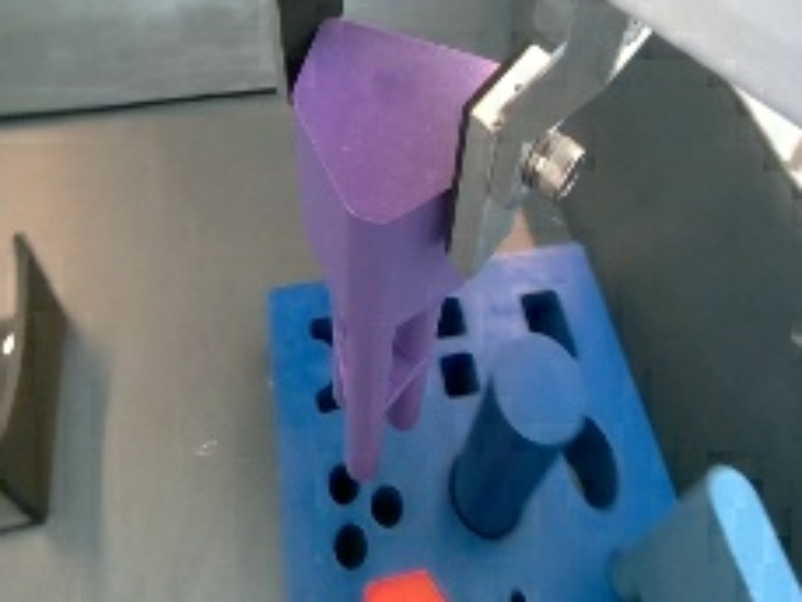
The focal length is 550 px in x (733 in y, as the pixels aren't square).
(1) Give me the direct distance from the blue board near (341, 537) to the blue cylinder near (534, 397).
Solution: 136 millimetres
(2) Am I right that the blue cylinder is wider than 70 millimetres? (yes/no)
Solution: no
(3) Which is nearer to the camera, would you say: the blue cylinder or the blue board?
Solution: the blue cylinder
